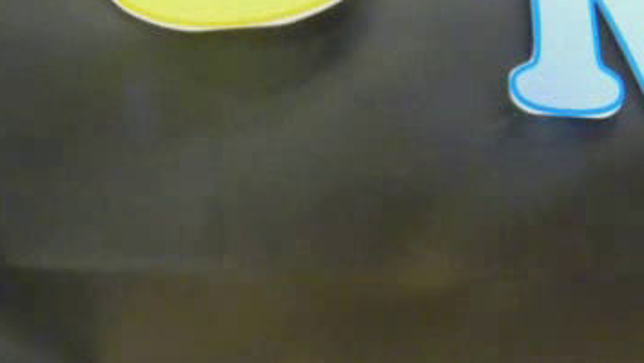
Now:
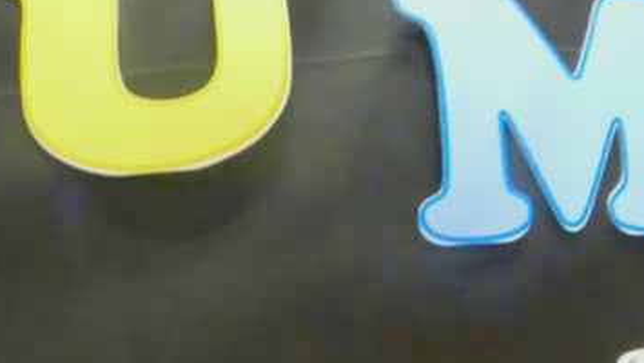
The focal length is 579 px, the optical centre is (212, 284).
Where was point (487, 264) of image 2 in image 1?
[578, 138]
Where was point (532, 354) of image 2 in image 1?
[617, 245]
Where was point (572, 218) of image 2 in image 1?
out of view
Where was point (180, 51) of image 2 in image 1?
out of view
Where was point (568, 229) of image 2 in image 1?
out of view
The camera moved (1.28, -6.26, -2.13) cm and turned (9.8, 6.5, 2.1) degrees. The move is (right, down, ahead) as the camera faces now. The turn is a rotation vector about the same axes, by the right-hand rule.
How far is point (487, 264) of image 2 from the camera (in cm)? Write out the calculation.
In image 1: (578, 138)
Lens distortion: too large to triangulate
Estimated depth ≈ 60.3 cm
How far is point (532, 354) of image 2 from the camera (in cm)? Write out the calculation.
In image 1: (617, 245)
Lens distortion: too large to triangulate
Estimated depth ≈ 60.7 cm
